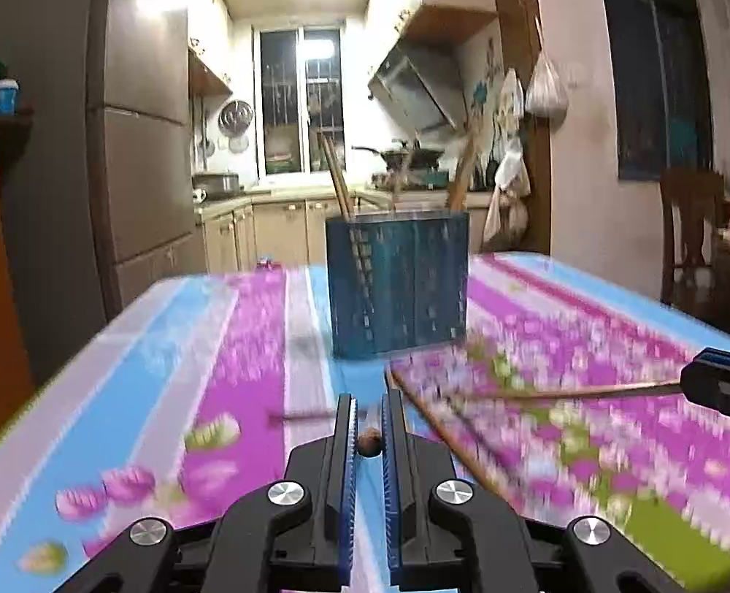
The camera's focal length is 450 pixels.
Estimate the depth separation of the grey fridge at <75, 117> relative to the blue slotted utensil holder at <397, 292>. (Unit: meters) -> 0.36 m
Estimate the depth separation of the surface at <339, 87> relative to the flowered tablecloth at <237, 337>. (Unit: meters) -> 3.10 m
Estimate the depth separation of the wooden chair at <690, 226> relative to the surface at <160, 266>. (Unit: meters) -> 0.62 m
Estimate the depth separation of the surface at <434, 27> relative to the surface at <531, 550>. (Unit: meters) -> 1.91 m
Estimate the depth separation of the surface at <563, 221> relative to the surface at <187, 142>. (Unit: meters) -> 0.35 m
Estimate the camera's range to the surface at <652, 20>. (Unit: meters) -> 1.58 m
